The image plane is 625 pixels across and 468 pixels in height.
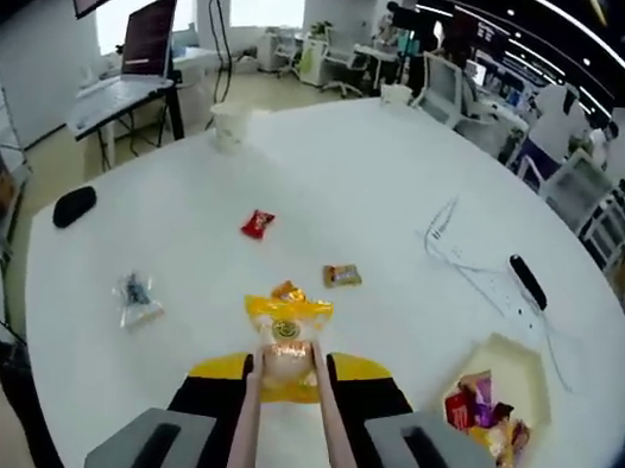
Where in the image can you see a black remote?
(529, 282)

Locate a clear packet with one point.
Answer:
(134,296)

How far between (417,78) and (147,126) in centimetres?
375.4

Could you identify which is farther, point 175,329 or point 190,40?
point 190,40

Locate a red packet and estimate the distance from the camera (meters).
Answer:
[257,223], 0.318 meters

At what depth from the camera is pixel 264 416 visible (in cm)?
18.1

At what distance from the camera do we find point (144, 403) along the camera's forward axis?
0.160 meters

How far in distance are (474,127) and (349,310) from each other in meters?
1.864

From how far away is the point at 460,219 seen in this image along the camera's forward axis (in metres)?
0.407

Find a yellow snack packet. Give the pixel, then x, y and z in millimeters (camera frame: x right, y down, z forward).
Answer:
(286, 326), at (-14, 52, 134)

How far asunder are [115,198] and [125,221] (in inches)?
2.93

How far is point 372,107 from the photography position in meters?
0.736

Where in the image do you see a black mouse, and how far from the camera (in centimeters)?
[74,207], 28.1 centimeters

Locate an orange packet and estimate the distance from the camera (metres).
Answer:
[286,292], 0.262 metres

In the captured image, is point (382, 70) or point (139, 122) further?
point (382, 70)

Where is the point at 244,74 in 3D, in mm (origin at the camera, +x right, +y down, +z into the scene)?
(-1135, -2823, 3673)

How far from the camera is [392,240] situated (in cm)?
34.6

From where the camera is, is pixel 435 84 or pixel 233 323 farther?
pixel 435 84

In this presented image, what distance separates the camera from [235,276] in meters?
0.275

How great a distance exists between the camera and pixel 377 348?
240 millimetres

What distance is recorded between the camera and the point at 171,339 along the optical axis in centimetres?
21.2

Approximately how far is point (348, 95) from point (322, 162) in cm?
328.1

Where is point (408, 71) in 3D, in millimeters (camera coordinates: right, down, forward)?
(1521, -2466, 3087)
